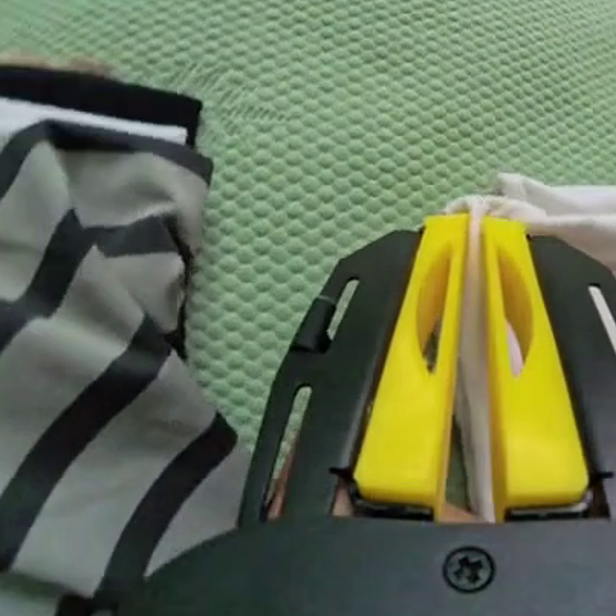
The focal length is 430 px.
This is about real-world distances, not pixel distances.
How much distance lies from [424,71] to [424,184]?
56 mm

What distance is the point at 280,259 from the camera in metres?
0.170

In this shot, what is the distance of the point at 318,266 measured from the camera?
17.0 centimetres

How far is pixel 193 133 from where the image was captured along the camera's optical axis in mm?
163

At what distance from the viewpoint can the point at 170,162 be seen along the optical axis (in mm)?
143

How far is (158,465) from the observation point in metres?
0.136

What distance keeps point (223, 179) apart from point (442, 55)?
11.6cm

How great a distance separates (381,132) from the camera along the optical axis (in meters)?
0.172

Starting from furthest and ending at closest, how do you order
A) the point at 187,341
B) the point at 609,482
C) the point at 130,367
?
1. the point at 187,341
2. the point at 130,367
3. the point at 609,482

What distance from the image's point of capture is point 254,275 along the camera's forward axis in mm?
170

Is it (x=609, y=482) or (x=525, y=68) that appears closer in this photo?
(x=609, y=482)

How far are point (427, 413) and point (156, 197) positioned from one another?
108mm

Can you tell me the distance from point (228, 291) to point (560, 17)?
0.227m

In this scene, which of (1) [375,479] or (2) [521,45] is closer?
(1) [375,479]

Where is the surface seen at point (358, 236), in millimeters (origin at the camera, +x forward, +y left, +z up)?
(171, -20, 29)

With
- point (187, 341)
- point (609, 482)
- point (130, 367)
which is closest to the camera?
point (609, 482)

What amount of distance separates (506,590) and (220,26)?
216mm

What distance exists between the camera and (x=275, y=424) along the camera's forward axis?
8.1cm

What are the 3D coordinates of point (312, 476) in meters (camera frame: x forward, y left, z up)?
(0.071, 0.001, -0.028)

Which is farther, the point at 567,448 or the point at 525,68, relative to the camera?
the point at 525,68

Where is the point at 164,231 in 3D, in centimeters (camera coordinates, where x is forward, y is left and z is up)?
(13.6, 4.6, 2.2)

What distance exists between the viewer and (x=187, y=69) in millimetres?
172

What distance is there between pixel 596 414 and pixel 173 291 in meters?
0.120
